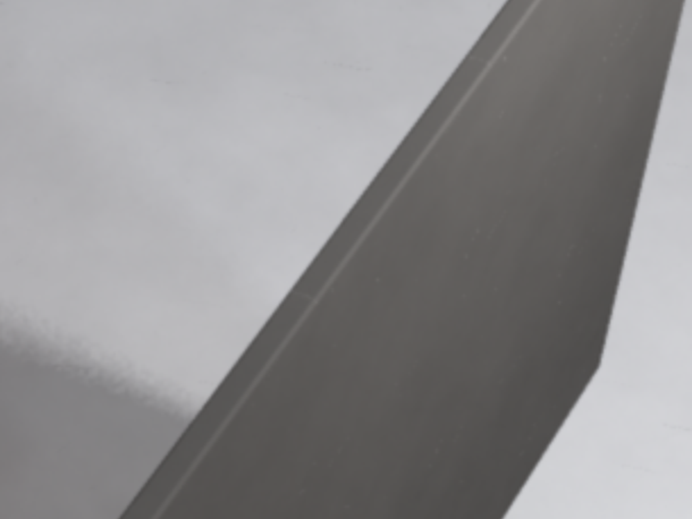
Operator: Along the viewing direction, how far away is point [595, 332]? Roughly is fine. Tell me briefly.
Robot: Roughly 109 cm.
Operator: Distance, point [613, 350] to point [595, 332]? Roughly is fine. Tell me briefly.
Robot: About 24 cm apart.
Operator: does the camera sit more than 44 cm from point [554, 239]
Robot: yes
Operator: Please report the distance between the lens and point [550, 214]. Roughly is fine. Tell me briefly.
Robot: I'd say 92 cm.
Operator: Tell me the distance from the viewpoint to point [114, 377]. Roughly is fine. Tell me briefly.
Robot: The depth is 129 cm.
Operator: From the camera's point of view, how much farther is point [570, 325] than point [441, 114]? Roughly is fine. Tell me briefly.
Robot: 28 cm.
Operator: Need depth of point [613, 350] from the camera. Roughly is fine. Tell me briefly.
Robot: Maybe 132 cm.
